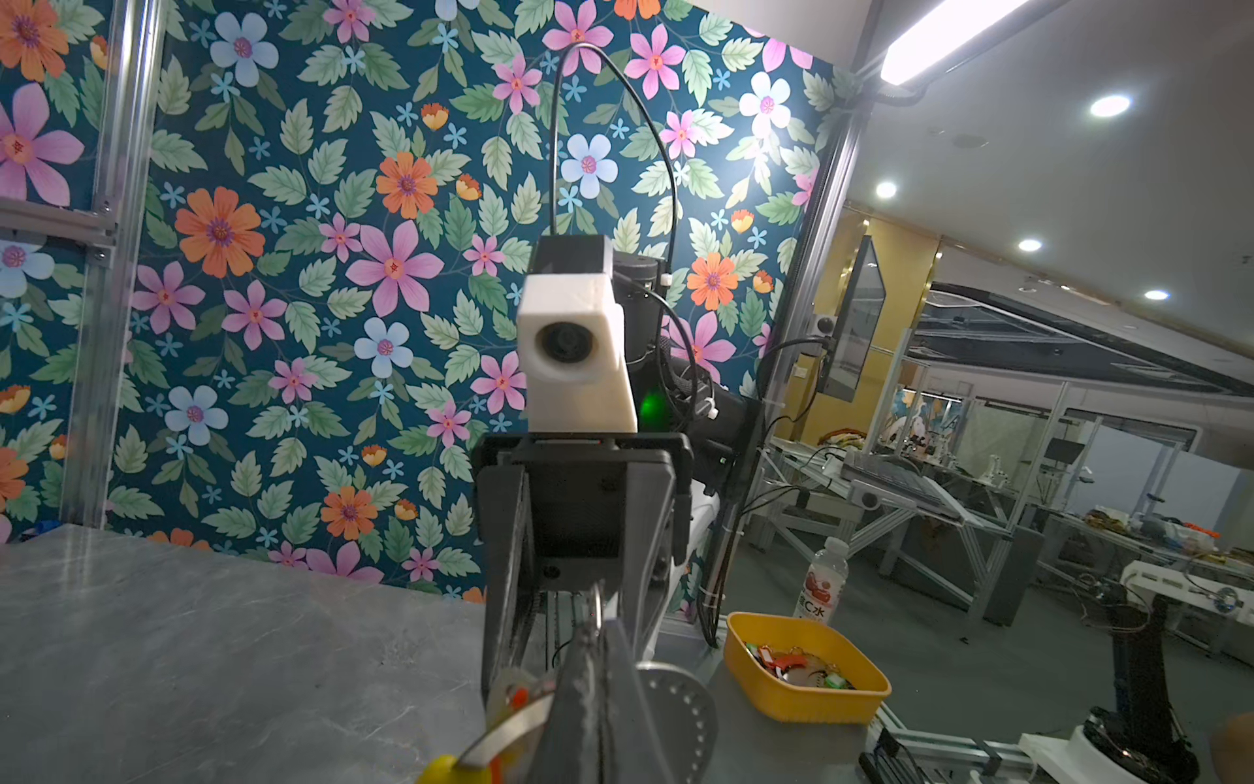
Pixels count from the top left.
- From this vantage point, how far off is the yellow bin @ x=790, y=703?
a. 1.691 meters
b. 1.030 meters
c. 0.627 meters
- c
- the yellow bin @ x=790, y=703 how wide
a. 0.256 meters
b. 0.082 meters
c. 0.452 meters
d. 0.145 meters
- a
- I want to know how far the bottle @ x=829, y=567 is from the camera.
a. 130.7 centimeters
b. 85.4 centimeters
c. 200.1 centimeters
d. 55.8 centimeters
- b
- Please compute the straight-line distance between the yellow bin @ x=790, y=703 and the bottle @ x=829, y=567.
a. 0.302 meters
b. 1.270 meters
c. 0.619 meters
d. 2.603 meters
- a
